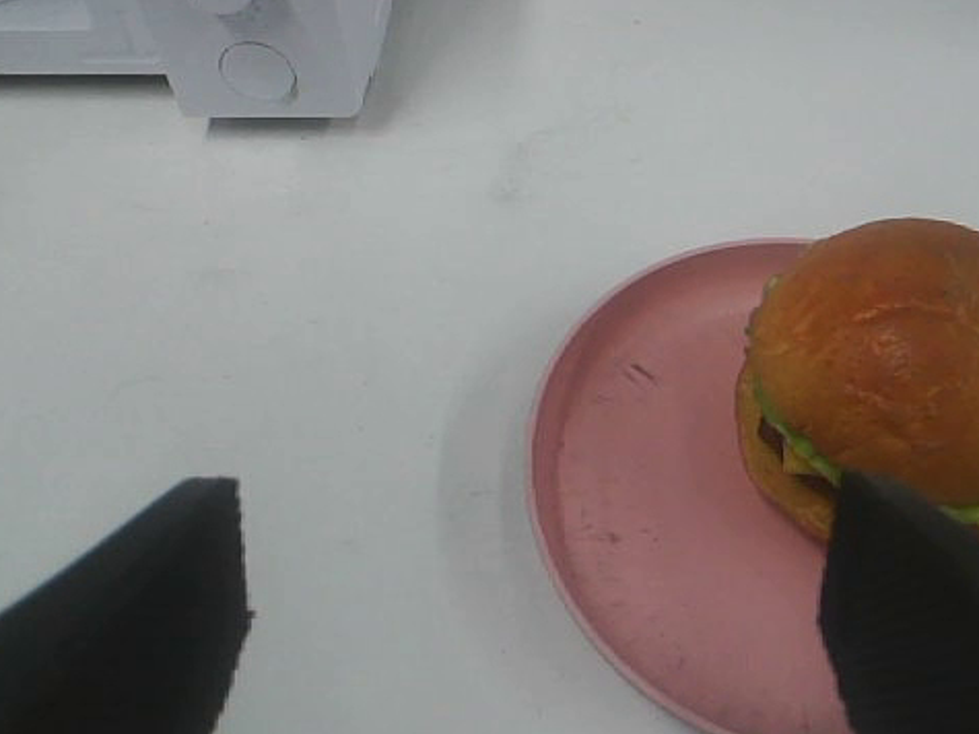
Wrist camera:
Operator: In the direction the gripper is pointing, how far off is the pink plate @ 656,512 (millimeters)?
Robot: 224 millimeters
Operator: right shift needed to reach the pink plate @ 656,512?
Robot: Yep
